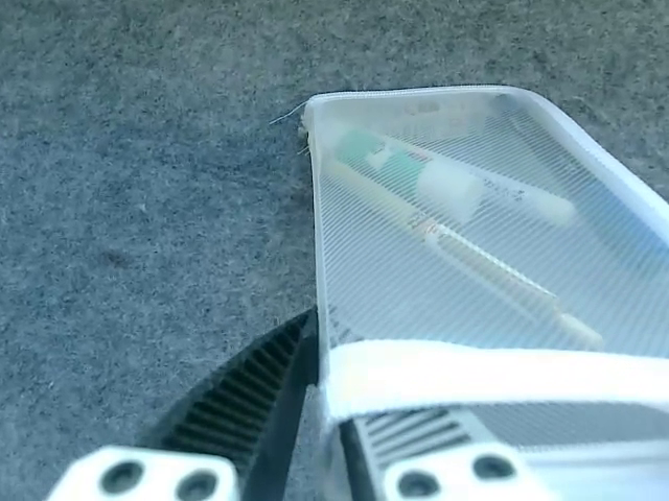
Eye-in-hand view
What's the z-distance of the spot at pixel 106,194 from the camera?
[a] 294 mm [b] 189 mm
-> a
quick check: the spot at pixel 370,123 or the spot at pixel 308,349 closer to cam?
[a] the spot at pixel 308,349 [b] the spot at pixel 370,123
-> a
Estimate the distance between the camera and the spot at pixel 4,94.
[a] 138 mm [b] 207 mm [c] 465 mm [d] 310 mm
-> d
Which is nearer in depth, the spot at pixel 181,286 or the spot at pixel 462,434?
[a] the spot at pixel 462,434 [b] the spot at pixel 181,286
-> a
